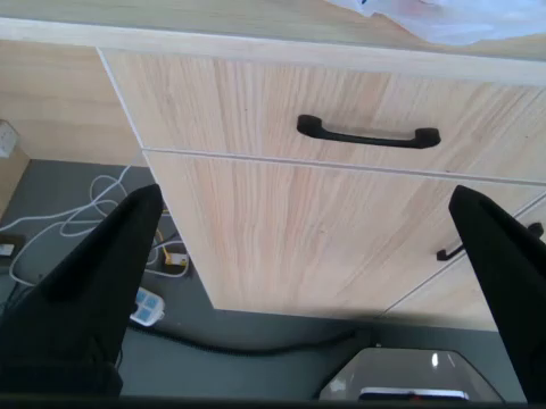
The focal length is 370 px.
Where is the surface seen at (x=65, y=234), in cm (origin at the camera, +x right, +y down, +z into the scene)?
(-59.6, 8.7, 109.8)

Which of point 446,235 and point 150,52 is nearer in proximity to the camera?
point 150,52

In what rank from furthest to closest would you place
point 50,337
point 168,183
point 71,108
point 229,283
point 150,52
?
point 71,108 → point 229,283 → point 168,183 → point 150,52 → point 50,337

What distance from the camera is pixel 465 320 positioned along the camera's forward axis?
0.933 m

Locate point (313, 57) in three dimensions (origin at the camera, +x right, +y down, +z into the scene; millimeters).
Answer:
(29, -107, 276)

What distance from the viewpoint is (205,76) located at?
300mm

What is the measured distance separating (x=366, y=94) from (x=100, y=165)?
1.092 meters

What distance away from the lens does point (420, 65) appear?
0.904 feet

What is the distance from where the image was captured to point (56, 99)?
97.8cm

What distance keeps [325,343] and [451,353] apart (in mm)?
305

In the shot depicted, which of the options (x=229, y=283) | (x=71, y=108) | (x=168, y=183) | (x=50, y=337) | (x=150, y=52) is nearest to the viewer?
(x=50, y=337)

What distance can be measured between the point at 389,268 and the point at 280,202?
0.944ft

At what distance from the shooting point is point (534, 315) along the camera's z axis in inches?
3.46

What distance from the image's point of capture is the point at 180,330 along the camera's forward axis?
1.000 metres

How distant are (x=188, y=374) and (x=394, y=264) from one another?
0.623m

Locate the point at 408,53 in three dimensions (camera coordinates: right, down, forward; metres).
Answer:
(0.096, -0.107, 0.267)

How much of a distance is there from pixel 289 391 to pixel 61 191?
0.877 metres

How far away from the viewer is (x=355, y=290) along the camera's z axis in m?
0.768

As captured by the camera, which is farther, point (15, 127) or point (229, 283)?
point (15, 127)

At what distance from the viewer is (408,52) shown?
267 millimetres

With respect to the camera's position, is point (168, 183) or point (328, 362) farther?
point (328, 362)

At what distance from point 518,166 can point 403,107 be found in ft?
0.501

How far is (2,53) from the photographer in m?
0.868
